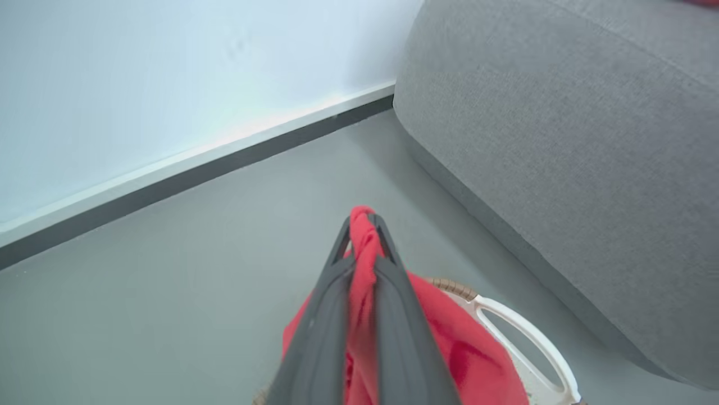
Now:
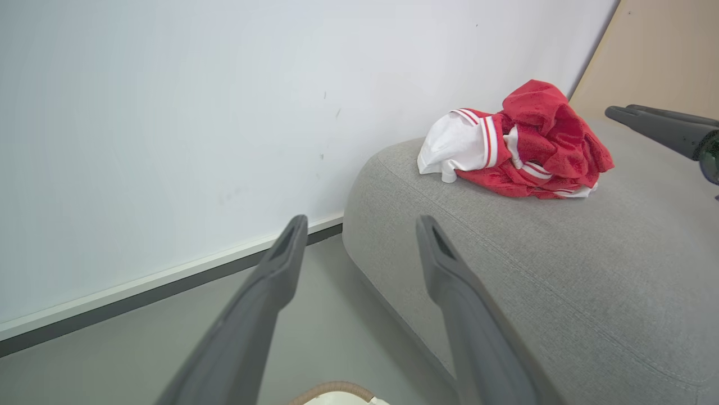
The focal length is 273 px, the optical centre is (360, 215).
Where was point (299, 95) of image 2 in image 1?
out of view
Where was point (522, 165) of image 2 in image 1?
out of view
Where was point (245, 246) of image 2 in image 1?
[270, 124]
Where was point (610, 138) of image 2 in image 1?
out of view
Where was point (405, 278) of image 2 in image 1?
[505, 147]
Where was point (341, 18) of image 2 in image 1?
out of view
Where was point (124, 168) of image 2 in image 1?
out of view
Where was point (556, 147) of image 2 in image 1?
out of view
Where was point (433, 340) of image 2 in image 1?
[536, 227]
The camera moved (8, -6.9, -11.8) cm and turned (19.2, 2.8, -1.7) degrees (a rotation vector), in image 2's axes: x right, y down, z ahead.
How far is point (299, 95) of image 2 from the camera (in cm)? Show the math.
Match in image 1: out of view, so can't triangulate
Depth ≈ 49.3 cm
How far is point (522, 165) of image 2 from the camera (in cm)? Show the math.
Match in image 1: out of view, so can't triangulate
Depth ≈ 38.2 cm
